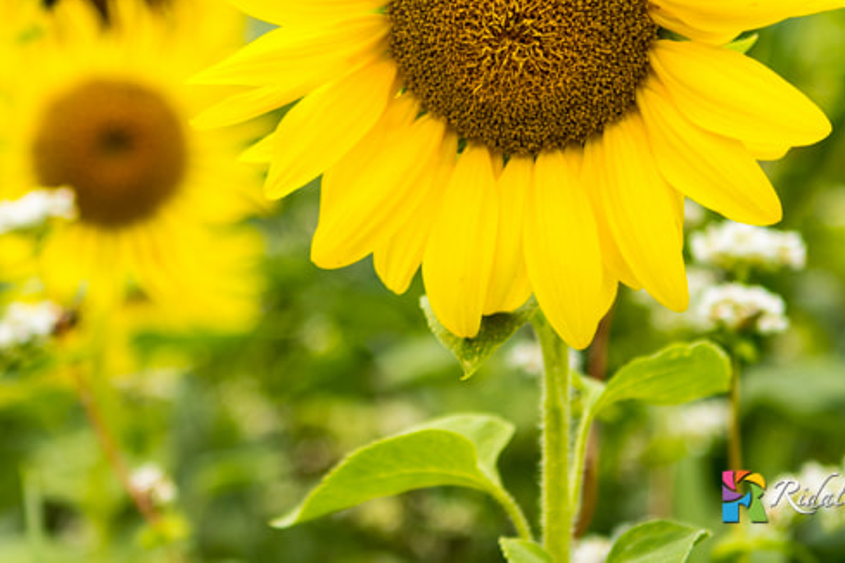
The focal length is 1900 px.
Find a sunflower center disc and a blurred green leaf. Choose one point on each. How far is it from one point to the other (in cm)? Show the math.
Sunflower center disc: at (520, 23), depth ≈ 46.3 cm
Blurred green leaf: at (413, 465), depth ≈ 45.0 cm
Gap across the image ≈ 10.9 cm
Depth gap = 46.3 - 45.0 = 1.3 cm
Total distance = √(gap across the image² + depth gap²) = √(10.9² + 1.3²) = 11.0 cm
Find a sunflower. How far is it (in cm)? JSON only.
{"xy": [514, 28], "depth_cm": 46.3}
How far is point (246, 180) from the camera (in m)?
0.807
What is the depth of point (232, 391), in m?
0.822
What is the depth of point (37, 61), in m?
0.777
